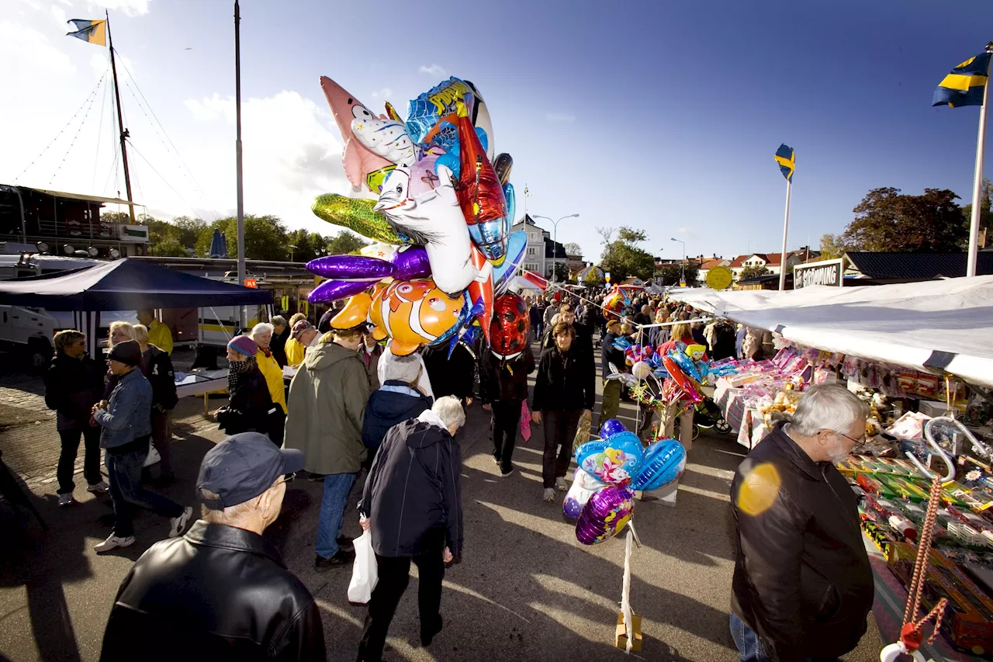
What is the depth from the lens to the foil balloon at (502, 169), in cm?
330.5
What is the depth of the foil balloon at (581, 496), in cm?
282.8
